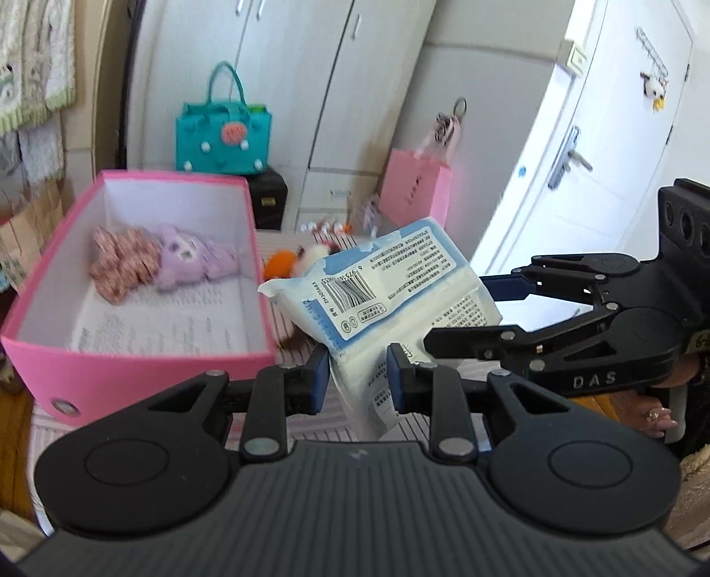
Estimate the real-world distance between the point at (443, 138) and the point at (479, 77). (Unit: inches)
10.2
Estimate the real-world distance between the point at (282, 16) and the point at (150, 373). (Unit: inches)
45.3
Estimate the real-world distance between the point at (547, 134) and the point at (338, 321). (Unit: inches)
36.6
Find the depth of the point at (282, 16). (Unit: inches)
33.1
